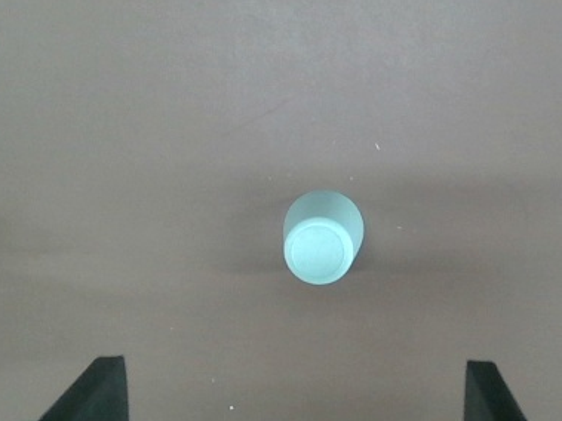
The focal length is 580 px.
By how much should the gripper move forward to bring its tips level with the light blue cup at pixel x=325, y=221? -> about 29.9 cm
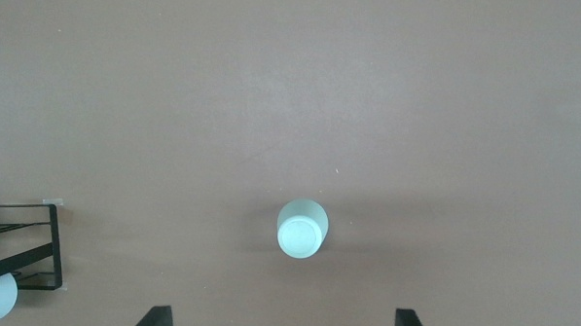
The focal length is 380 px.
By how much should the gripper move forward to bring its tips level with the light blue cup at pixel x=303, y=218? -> about 31.3 cm
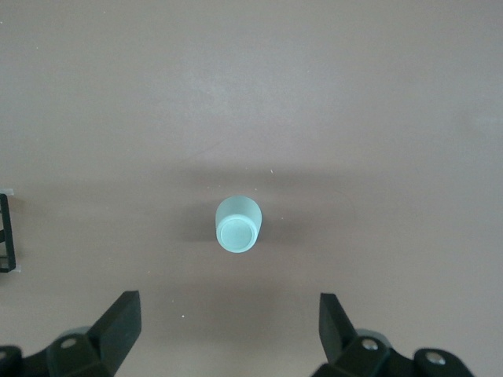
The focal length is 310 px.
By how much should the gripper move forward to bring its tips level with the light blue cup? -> about 25.1 cm
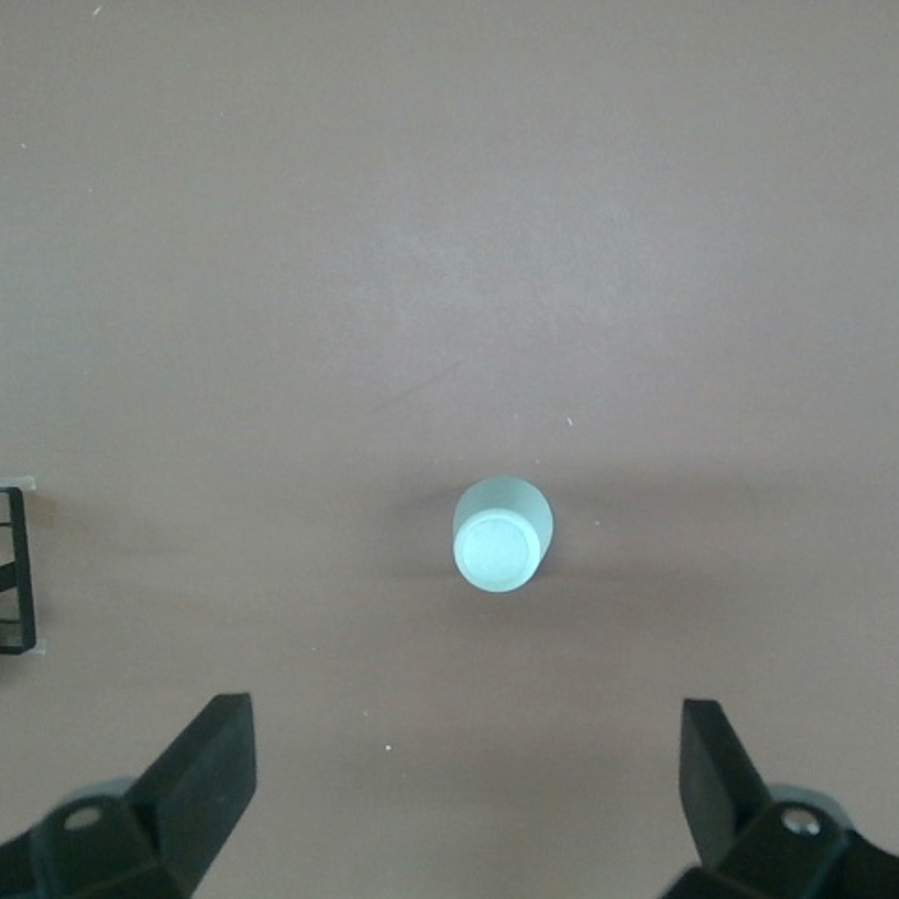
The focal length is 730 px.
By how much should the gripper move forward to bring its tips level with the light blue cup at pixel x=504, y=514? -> about 30.6 cm
